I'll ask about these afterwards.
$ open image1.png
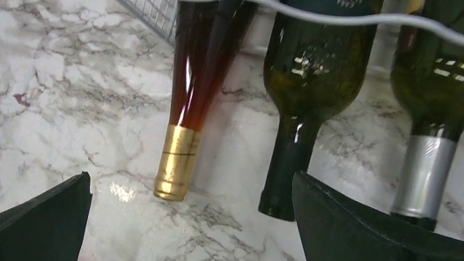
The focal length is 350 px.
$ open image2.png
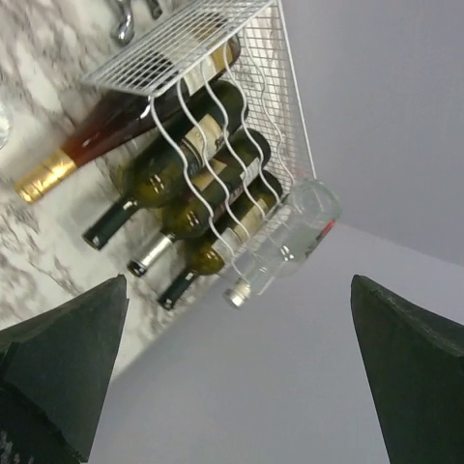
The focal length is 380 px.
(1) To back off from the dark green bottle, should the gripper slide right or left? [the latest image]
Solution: Right
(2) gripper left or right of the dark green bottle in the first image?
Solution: Left
